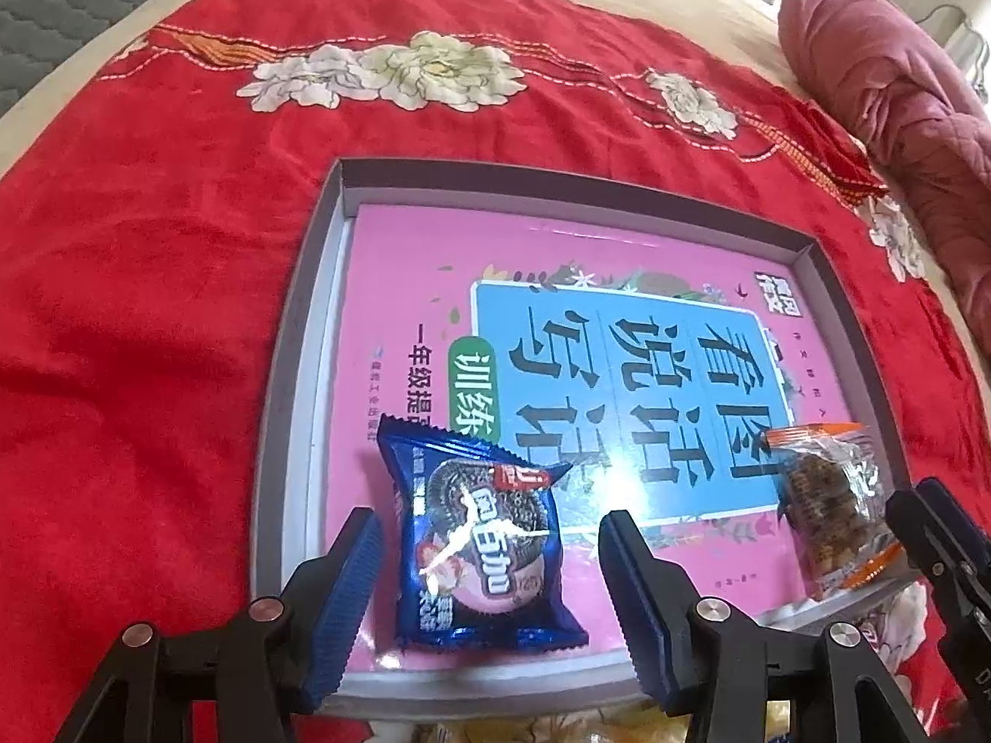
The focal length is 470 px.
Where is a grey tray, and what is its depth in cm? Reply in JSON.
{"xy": [294, 364], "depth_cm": 15.8}
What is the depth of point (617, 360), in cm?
20.4
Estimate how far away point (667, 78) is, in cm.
33.8
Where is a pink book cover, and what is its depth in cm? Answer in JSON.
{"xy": [581, 303], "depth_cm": 21.4}
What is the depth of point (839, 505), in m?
0.169
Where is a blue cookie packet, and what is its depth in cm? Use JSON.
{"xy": [483, 553], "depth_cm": 13.5}
